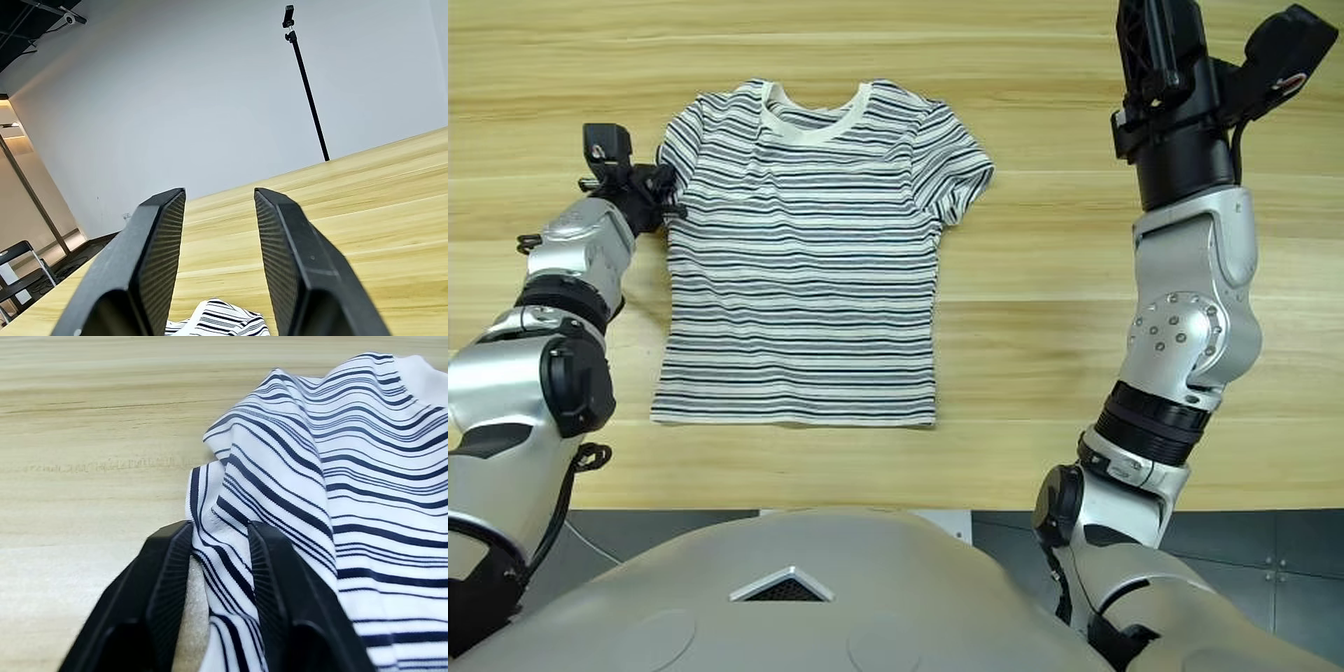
What's the camera's distance to the spot at (x=324, y=181), in millimeters? Leave out the unit. 654
970 mm — is the spot at (x=429, y=184) closer than that to the camera? Yes or no? Yes.
does the camera sit more than 600 mm from the thin stand at (x=305, y=83)
Yes or no? Yes.
please estimate depth for the spot at (x=216, y=242)
In millimeters, please. Leave out the unit. 562
